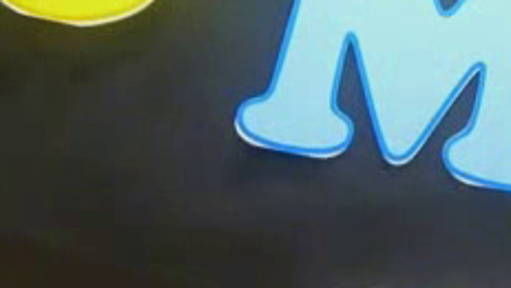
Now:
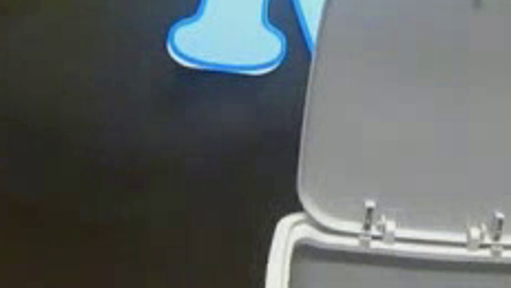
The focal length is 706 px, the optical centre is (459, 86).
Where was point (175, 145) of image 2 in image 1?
[238, 221]
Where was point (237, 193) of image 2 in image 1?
[294, 275]
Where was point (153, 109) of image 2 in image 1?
[219, 184]
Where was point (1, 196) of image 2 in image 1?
[58, 251]
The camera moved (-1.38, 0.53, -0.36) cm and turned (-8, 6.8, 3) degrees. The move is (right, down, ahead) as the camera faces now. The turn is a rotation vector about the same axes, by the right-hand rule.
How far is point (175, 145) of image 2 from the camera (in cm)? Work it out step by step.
Match in image 1: (238, 221)
Lens distortion: too large to triangulate
Estimated depth ~ 67.0 cm
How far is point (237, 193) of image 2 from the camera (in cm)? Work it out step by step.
Match in image 1: (294, 275)
Lens distortion: too large to triangulate
Estimated depth ~ 68.6 cm
